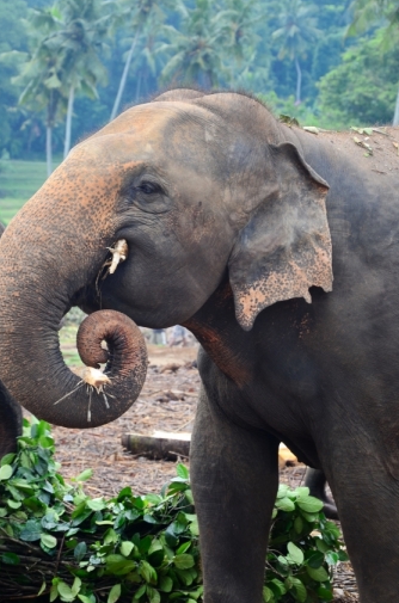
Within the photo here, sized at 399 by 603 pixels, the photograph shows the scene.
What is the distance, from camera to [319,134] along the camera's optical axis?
155 inches

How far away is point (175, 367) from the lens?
1434 cm

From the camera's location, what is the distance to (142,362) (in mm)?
3202

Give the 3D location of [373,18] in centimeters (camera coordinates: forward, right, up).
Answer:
(4222, 640, 1042)

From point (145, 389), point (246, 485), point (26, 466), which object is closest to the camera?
point (246, 485)

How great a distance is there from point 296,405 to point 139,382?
64 centimetres

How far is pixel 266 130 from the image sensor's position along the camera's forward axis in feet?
11.8

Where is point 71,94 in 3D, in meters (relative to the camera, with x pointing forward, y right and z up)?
(57.79, -6.48, 10.43)

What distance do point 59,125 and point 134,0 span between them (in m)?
9.59

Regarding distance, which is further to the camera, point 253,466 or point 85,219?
point 253,466

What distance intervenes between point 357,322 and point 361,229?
0.31m

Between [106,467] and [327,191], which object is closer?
[327,191]

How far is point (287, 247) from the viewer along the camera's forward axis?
347 cm

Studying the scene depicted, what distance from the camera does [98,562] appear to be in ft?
15.3

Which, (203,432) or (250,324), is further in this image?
(203,432)

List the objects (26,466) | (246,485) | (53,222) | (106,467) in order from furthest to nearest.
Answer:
1. (106,467)
2. (26,466)
3. (246,485)
4. (53,222)

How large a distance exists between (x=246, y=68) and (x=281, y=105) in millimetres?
9414

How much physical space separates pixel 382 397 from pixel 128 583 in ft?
5.54

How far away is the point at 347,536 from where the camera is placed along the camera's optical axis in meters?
3.58

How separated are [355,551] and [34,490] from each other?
188cm

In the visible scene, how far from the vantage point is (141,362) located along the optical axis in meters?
3.19

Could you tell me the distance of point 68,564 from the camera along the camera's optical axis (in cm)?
469

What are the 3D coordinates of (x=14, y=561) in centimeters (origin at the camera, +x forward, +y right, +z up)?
(464, -75, -106)
